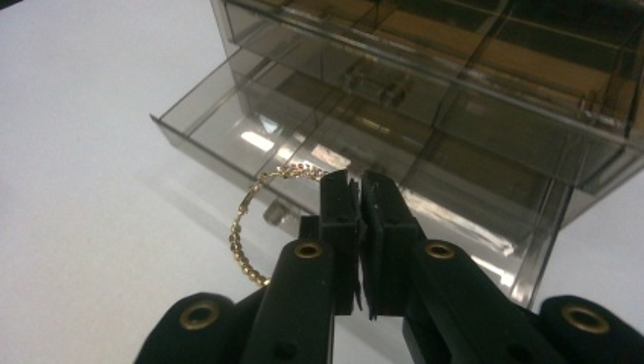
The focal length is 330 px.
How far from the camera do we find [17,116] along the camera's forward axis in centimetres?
29.9

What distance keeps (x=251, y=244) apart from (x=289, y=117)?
116 mm

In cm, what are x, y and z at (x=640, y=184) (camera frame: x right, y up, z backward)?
(22.8, -0.2, -23.5)

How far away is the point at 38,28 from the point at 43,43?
0.123 feet

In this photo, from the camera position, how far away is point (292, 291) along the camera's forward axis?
59 millimetres

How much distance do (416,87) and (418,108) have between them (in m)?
0.013

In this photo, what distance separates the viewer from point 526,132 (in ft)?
0.483

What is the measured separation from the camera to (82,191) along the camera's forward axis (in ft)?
0.814

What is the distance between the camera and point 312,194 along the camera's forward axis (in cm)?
24.0

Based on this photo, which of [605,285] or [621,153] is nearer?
[621,153]

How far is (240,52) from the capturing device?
22.7 cm

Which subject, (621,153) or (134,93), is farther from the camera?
(134,93)

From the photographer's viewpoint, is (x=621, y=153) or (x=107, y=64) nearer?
(x=621, y=153)

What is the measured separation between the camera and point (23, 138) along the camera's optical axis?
282 millimetres

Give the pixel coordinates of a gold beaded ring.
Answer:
(242, 241)

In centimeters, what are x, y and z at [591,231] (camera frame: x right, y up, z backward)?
(17.9, -3.3, -21.7)

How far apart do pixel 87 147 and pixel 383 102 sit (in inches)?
9.82

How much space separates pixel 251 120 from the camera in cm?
28.3
